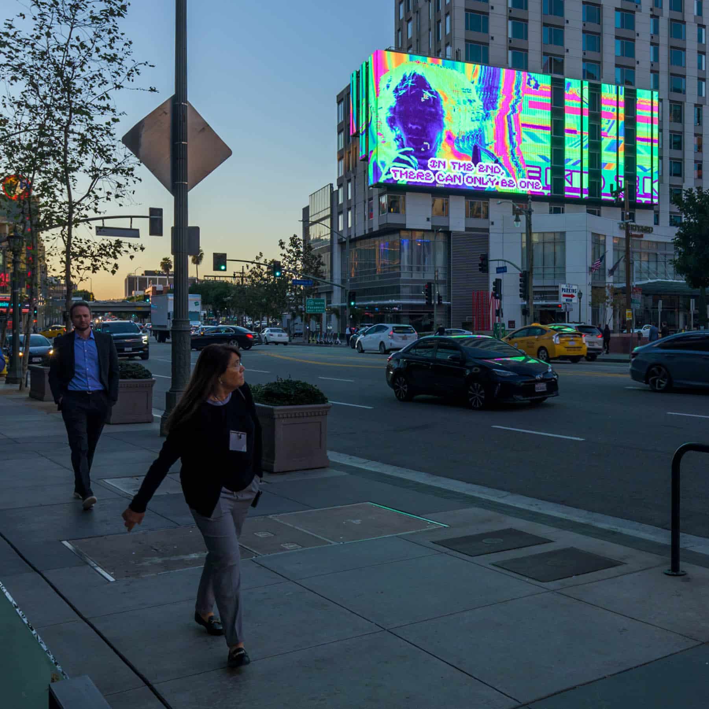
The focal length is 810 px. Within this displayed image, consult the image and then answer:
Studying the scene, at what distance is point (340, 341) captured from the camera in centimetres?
7262

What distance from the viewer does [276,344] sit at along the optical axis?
65.6 m

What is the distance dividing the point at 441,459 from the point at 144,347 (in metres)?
28.1

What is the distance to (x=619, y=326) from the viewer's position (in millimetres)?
68688

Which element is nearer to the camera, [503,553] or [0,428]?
[503,553]

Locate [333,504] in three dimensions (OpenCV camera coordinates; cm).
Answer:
(-21, 145, 786)

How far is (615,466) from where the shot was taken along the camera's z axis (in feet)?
33.2

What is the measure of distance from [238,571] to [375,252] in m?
73.6

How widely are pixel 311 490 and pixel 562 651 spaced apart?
178 inches

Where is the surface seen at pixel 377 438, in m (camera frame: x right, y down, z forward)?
(0.37, 1.34, 12.88)

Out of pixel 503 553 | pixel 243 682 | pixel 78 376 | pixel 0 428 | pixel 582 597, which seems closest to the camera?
pixel 243 682

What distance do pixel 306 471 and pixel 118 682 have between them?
5714 mm

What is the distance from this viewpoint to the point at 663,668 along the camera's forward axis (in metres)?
4.06

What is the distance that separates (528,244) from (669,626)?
3901 cm

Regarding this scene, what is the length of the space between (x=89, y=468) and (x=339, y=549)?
128 inches

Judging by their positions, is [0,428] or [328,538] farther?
[0,428]

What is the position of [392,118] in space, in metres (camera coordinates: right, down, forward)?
(3.16, -19.44, 66.81)

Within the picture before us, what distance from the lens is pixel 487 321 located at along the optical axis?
2918 inches

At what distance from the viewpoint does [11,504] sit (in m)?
7.78

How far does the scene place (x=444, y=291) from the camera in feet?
244

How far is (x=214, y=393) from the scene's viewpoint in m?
4.25

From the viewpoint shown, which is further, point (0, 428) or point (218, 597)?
point (0, 428)

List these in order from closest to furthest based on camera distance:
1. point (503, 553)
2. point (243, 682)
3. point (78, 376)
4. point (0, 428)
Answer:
1. point (243, 682)
2. point (503, 553)
3. point (78, 376)
4. point (0, 428)
